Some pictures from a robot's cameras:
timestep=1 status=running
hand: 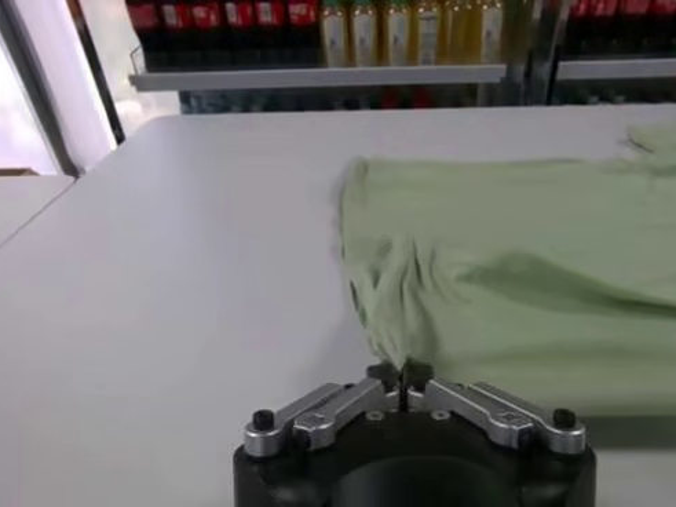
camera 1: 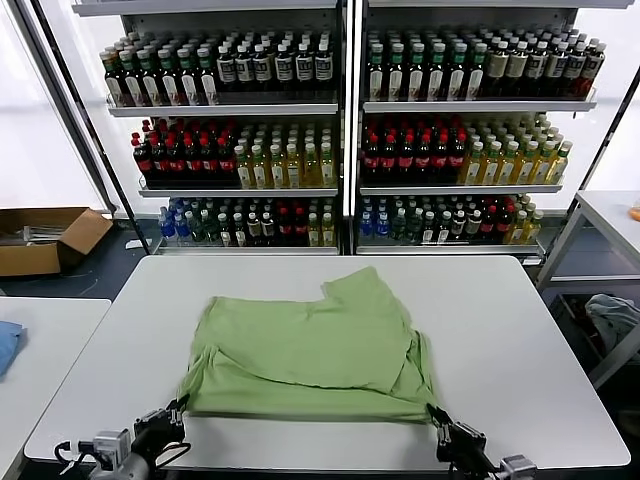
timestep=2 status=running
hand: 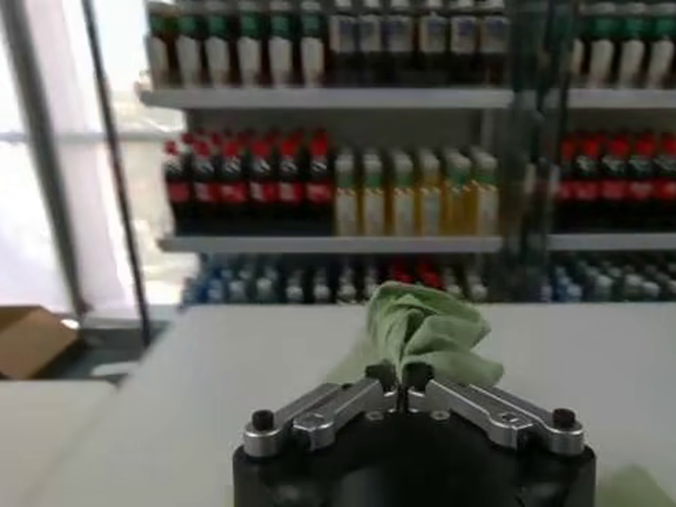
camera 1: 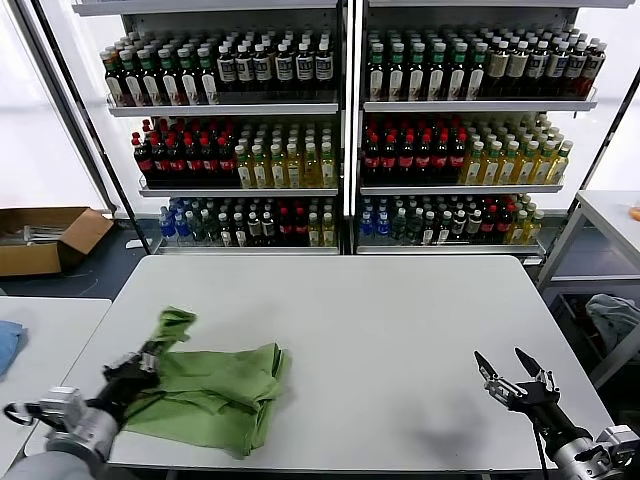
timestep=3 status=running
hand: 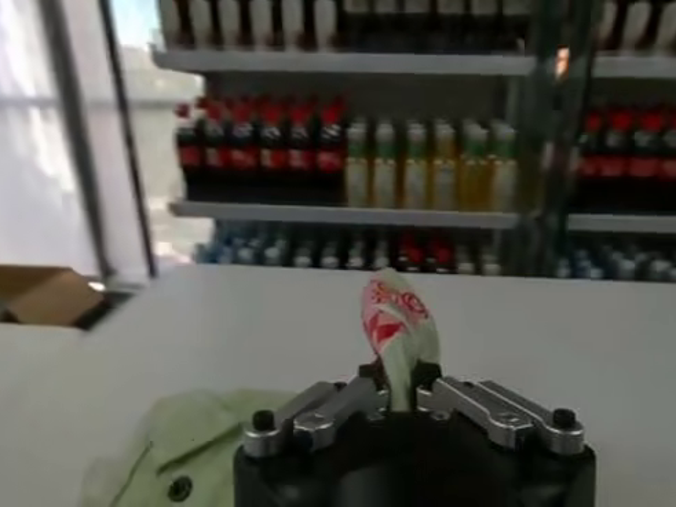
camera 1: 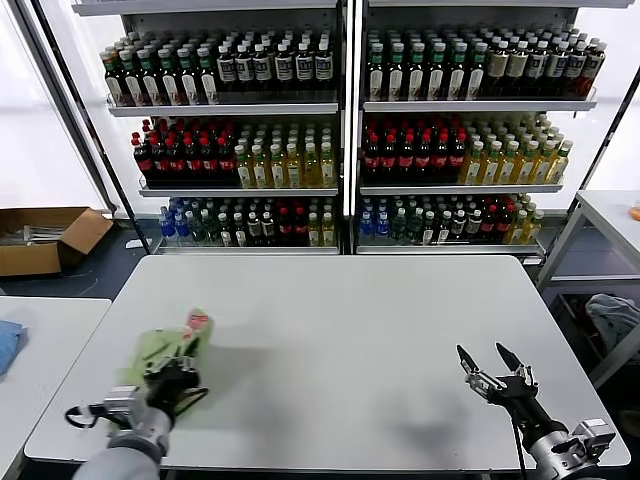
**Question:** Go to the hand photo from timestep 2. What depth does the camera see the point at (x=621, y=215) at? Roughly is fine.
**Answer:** About 1139 mm.

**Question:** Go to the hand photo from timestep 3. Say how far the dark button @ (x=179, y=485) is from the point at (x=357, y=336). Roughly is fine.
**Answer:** They're about 216 mm apart.

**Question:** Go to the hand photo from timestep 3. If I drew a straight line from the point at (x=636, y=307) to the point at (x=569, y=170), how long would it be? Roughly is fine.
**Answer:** Estimated: 506 mm.

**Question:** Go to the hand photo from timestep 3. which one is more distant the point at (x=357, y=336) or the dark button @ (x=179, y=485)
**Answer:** The point at (x=357, y=336) is further away.

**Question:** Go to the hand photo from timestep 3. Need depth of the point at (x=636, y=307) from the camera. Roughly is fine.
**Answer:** The point at (x=636, y=307) sits about 506 mm away.

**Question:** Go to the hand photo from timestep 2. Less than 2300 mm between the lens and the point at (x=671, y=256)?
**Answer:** Yes.

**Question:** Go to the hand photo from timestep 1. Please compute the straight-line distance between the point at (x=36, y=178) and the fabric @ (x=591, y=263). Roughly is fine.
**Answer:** About 503 mm.

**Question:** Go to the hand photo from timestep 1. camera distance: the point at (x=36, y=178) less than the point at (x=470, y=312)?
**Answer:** No.

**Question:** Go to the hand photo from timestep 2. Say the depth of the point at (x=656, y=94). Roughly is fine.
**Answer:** That's 1031 mm.

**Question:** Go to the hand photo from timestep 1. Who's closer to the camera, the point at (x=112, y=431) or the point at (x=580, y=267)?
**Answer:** I'd say the point at (x=112, y=431).

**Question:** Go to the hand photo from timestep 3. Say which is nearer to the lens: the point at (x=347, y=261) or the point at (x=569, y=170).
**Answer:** The point at (x=569, y=170) is nearer.

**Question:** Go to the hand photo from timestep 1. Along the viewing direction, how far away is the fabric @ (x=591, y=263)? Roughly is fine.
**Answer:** Somewhere near 294 mm.

